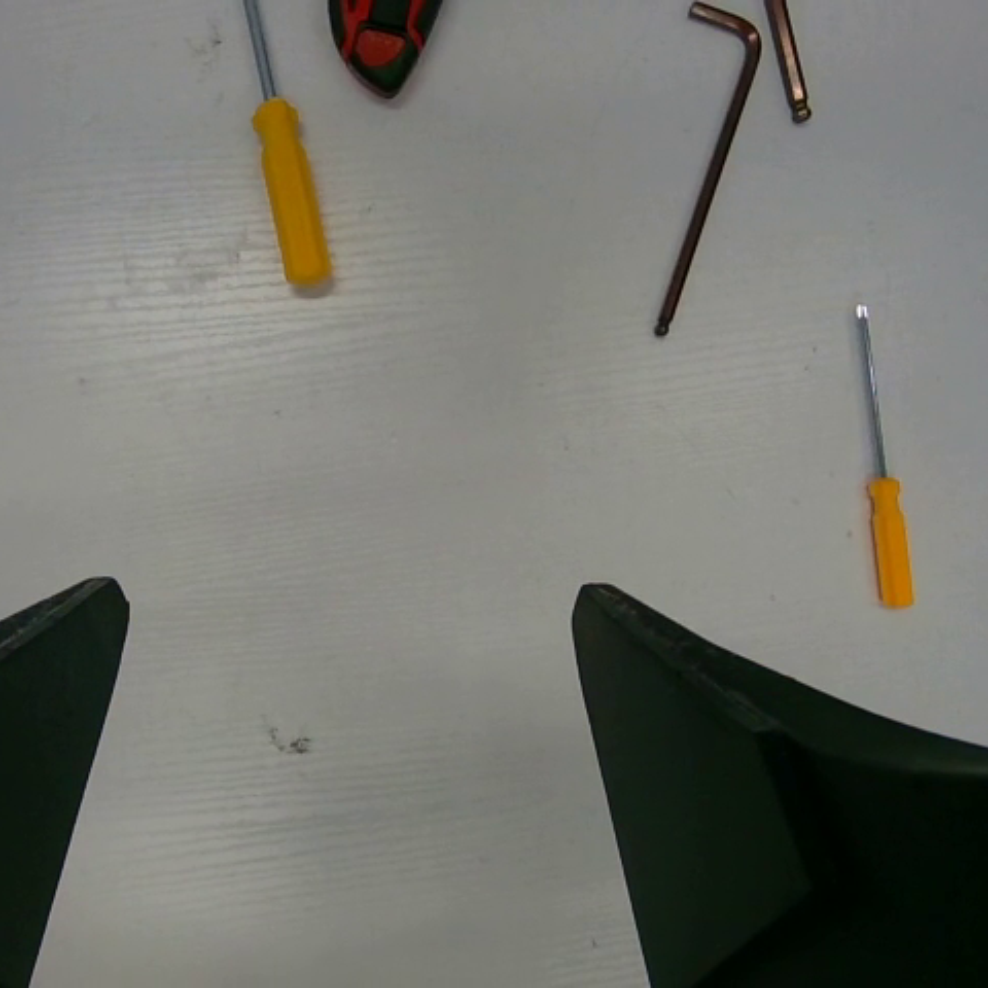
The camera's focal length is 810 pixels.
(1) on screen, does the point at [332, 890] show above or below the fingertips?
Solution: below
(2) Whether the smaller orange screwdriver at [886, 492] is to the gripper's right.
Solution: yep
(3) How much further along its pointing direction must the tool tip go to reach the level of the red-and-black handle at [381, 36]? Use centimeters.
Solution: 23.6 cm
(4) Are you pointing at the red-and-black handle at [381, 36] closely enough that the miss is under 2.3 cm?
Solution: yep
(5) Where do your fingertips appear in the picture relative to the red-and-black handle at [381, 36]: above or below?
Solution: below
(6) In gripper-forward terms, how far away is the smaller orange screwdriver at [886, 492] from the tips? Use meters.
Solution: 0.119 m
